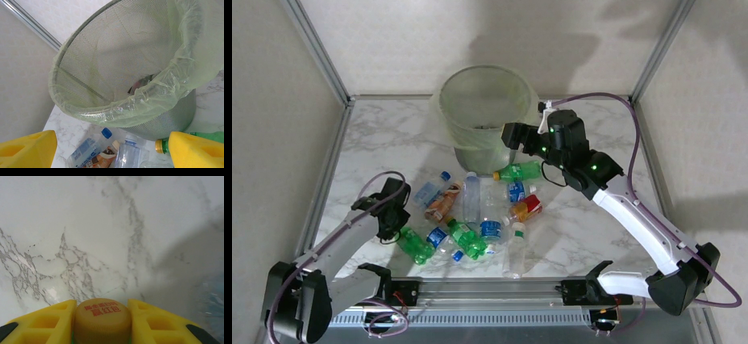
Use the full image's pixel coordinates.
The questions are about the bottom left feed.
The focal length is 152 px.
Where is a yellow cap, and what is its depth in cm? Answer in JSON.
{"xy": [102, 323], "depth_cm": 7.2}
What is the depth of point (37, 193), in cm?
10.5
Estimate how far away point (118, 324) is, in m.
0.073
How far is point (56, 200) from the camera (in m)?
0.107
